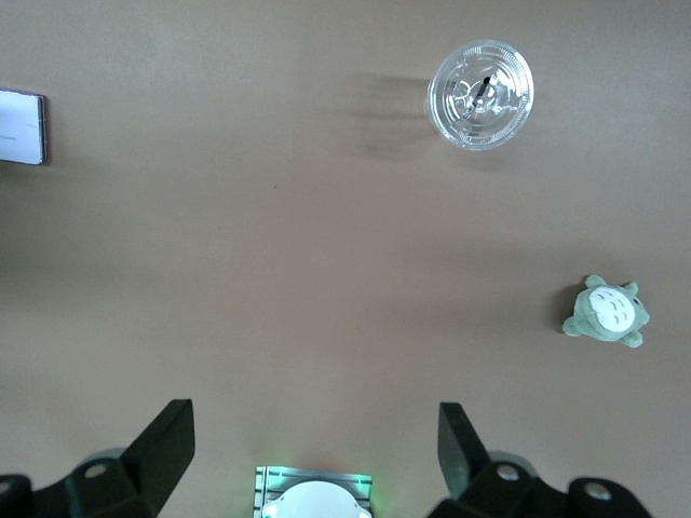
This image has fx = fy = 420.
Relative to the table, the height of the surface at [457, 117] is 14.1 centimeters.
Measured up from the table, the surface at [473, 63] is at 14.6 centimeters.
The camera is 56.4 centimeters above the table.
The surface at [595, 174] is 0.0 centimeters above the table.
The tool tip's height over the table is 42.5 centimeters.
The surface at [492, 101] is 14.5 centimeters above the table.
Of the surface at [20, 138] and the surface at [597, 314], the surface at [20, 138] is lower.
